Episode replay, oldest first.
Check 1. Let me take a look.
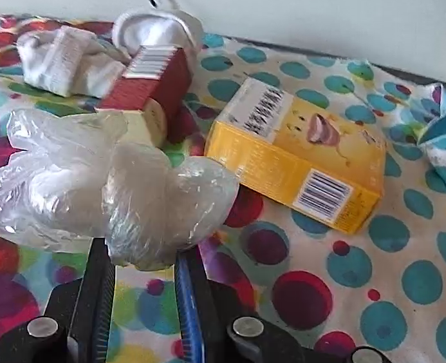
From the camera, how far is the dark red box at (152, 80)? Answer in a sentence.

The range from the camera to the dark red box at (152, 80) is 8.2 inches.

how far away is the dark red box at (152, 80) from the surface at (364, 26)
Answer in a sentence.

The real-world distance between the surface at (364, 26) and the dark red box at (152, 80) is approximately 8.6 inches.

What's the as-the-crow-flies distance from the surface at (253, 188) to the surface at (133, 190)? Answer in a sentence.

The surface at (253, 188) and the surface at (133, 190) sit about 3.9 inches from each other.

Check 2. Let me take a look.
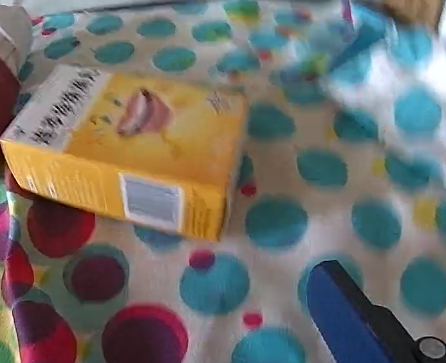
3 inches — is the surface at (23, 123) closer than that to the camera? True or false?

false

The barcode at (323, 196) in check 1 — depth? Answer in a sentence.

The estimated depth of the barcode at (323, 196) in check 1 from the camera is 7.3 inches.

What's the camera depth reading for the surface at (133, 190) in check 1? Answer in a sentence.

Along the camera's viewing axis, the surface at (133, 190) in check 1 is 4.3 inches out.

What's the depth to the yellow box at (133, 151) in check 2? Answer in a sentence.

The yellow box at (133, 151) in check 2 appears at a camera distance of 5.2 inches.

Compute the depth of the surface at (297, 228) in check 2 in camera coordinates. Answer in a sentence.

Looking through the camera, the surface at (297, 228) in check 2 is about 6.0 inches away.

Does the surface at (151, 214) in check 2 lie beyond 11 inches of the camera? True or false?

false

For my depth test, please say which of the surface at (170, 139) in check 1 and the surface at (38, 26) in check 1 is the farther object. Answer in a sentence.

Looking at the surface at (170, 139) in check 1 and the surface at (38, 26) in check 1, the one further back is the surface at (38, 26) in check 1.

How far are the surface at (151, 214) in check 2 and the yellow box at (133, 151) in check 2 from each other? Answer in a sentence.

The real-world distance between the surface at (151, 214) in check 2 and the yellow box at (133, 151) in check 2 is approximately 1.0 inches.

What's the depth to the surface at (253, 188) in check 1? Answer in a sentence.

From the lens, the surface at (253, 188) in check 1 is about 7.8 inches away.

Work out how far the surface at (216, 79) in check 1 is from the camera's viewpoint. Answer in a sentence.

The range from the camera to the surface at (216, 79) in check 1 is 10.9 inches.

